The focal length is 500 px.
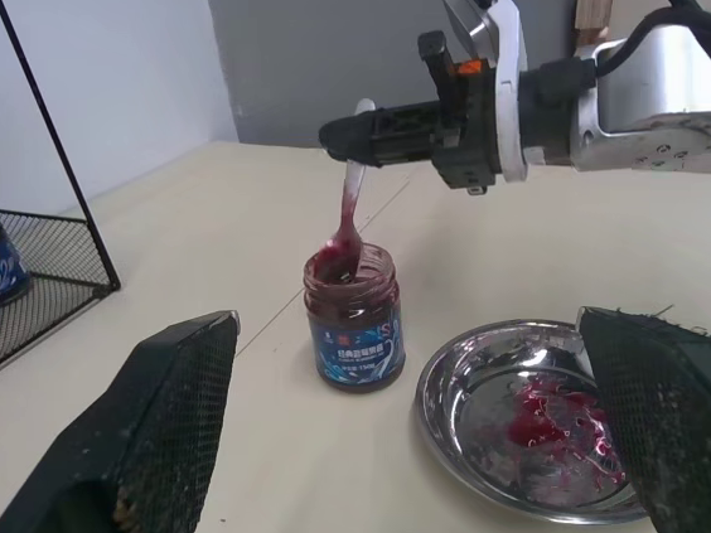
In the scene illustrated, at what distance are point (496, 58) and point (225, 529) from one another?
0.891ft

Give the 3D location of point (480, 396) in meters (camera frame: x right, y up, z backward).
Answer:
(0.073, -0.076, -0.288)

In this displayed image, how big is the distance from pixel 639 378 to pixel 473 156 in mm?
193

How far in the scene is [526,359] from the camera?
0.30 metres

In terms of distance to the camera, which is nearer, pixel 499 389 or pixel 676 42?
pixel 676 42

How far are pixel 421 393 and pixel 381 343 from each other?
0.04 metres

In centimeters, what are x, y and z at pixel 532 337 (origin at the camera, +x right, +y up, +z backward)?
(11.0, -4.4, -30.6)

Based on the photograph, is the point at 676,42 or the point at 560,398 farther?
the point at 560,398

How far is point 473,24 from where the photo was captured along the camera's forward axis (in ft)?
0.85

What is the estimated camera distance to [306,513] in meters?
0.24

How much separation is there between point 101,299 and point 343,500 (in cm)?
30.6

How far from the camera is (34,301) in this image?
1.459 feet

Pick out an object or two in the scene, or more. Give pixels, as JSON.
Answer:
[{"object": "spoon", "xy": [347, 203]}]

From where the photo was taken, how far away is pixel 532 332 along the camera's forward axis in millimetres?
306

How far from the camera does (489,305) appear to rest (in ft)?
1.22

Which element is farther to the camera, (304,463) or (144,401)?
(304,463)

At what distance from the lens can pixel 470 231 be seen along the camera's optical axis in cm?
48.2

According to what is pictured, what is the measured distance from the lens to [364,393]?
0.31 meters
